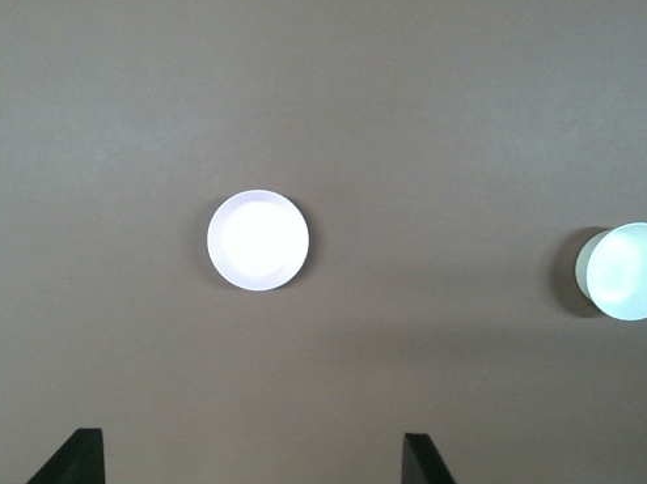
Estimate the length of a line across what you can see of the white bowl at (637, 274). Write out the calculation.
Real size ~ 11.6 cm
Edges: (616, 228), (646, 317)
Size in pixels = sqrt((646 - 616)**2 + (317 - 228)**2) = 94 px
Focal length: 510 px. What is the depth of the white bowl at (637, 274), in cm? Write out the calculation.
Depth = focal length * real size / size in pixels = 510 * 11.6 / 94 = 62.9 cm
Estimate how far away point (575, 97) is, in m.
0.623
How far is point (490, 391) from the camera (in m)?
0.676
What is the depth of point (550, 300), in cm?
65.9
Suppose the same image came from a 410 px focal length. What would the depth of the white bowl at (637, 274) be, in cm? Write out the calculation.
Depth = focal length * real size / size in pixels = 410 * 11.6 / 94 = 50.6 cm
